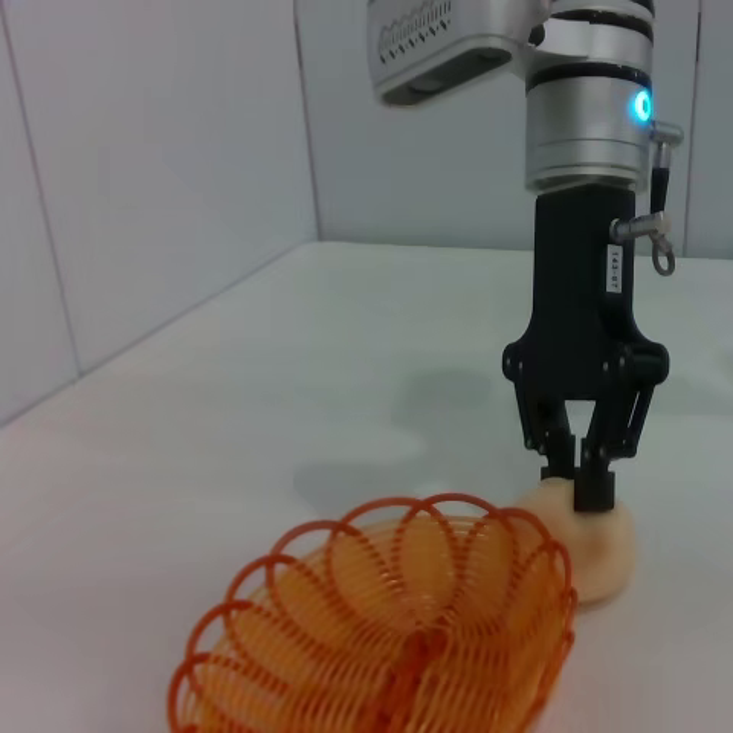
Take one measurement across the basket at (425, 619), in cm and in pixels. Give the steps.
True span ~ 14.1 cm
Edges: (208, 613), (573, 613)
Apparent span = 573 - 208 = 365 px
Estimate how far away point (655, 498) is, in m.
0.505
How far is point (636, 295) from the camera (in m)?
0.809
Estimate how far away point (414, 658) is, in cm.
38.0
